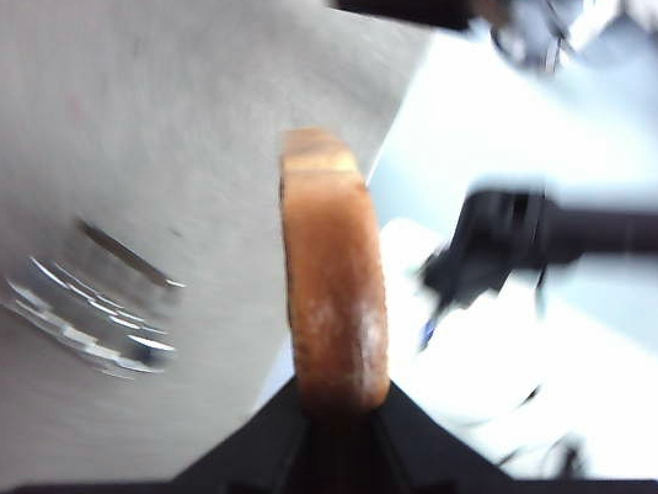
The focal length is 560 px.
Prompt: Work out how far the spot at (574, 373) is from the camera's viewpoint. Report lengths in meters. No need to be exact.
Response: 0.57 m

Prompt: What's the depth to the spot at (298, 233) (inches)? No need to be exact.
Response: 4 in

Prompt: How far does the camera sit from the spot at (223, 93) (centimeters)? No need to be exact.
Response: 55 cm

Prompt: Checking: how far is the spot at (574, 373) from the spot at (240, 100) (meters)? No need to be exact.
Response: 0.44 m

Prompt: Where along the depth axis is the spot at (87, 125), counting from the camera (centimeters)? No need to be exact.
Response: 48 cm

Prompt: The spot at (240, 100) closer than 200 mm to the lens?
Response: no

